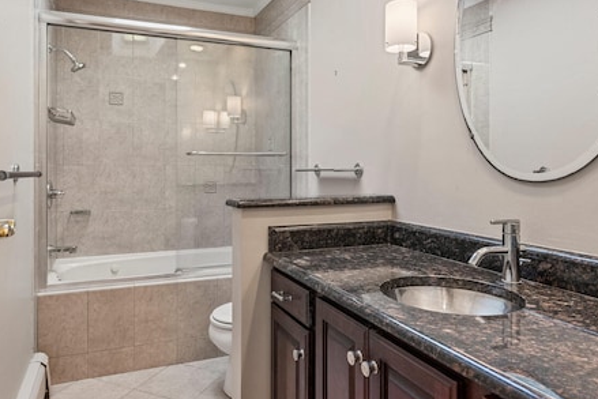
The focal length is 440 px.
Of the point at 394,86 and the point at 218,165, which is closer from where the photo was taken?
the point at 394,86

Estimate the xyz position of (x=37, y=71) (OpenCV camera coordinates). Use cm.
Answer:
(-146, -72, 235)

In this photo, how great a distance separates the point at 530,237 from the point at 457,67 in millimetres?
657

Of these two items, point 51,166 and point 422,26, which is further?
point 51,166

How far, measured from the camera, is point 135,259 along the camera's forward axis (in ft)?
10.5

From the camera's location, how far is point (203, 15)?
141 inches

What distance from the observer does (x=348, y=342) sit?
3.95 feet

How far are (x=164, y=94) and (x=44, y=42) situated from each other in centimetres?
88

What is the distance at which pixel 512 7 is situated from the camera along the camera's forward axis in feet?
4.61

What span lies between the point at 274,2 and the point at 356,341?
2.85m

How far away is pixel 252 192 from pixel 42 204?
1426mm

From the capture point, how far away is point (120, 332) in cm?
247

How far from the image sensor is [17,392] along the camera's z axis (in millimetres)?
1790

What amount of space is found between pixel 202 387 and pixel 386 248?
128cm

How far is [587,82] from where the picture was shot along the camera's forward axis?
1.21 metres

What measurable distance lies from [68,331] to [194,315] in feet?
2.23

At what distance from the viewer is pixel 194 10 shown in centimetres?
354

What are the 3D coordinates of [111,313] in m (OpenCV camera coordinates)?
(-1.06, 0.64, 2.45)

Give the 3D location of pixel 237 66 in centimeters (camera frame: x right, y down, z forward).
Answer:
(-46, -100, 322)

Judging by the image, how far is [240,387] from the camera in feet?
5.75

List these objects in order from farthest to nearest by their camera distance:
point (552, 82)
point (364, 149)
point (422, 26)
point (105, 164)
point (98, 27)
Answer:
point (105, 164)
point (98, 27)
point (364, 149)
point (422, 26)
point (552, 82)

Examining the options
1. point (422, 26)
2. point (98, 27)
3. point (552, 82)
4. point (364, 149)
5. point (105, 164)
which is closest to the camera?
point (552, 82)
